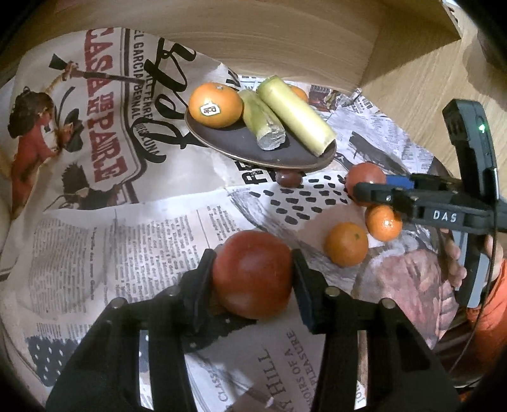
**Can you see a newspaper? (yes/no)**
yes

